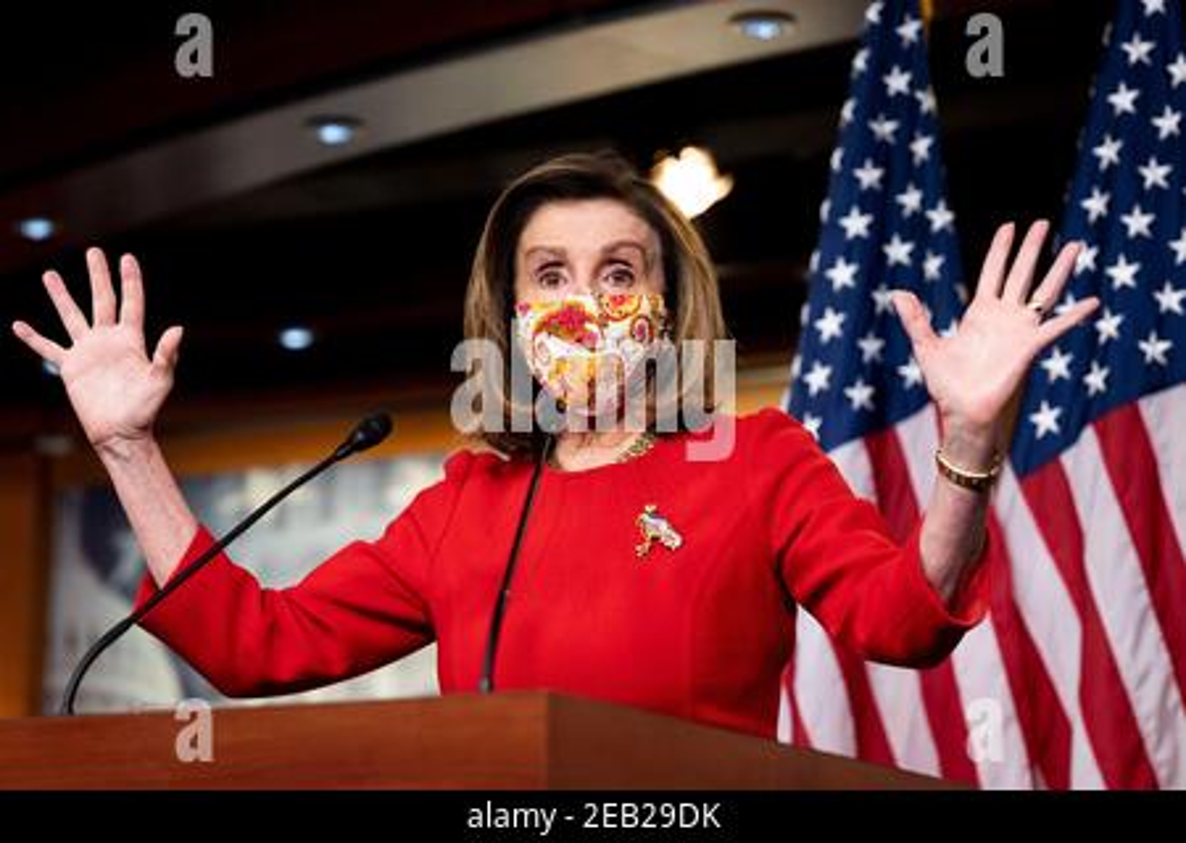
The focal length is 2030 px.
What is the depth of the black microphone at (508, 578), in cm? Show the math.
Opposite edges: (547, 434), (482, 692)
Physical span across the view ≈ 25.5 cm
Span in the image = sqrt((547 - 482)^2 + (692 - 434)^2) = 266 px
Distance = focal length * physical span / span in the image = 2030 * 25.5 / 266 = 194.6 cm
